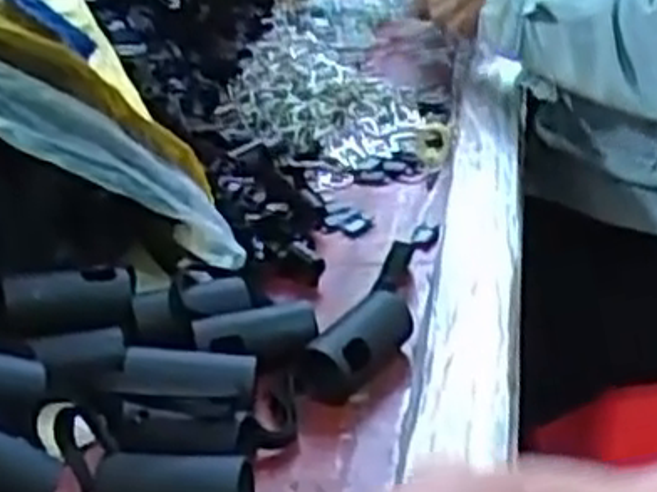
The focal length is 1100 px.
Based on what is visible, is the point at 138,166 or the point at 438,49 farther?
the point at 438,49

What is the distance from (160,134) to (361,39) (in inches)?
16.64

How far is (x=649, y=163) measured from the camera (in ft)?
2.64

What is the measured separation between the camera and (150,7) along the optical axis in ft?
2.87

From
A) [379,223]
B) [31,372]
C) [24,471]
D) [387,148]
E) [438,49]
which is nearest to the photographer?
[24,471]

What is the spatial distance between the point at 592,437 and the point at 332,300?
1.273ft

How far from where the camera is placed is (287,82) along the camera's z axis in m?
0.83

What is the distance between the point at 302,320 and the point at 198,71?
1.218ft

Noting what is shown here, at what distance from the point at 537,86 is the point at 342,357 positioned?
373 mm

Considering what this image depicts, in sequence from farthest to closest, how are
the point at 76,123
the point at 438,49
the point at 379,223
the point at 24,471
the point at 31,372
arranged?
the point at 438,49 > the point at 379,223 > the point at 76,123 > the point at 31,372 > the point at 24,471

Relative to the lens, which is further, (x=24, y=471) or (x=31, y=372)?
(x=31, y=372)

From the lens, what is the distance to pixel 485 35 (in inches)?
32.71

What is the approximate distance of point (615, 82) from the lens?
0.69 m

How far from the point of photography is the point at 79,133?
56.1 centimetres

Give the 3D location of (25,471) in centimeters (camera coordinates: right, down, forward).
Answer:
(-12.0, 8.9, 43.4)

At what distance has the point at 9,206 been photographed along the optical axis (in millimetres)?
570

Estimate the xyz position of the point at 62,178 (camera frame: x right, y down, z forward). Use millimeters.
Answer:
(-132, -33, 559)

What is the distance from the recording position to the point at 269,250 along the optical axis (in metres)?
0.63

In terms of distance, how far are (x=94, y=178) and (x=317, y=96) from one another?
286 mm

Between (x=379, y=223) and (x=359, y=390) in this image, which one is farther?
(x=379, y=223)

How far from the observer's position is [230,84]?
85.0 centimetres

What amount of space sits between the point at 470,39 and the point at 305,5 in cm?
19.8

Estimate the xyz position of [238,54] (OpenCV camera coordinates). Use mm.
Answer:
(-70, -149, 883)
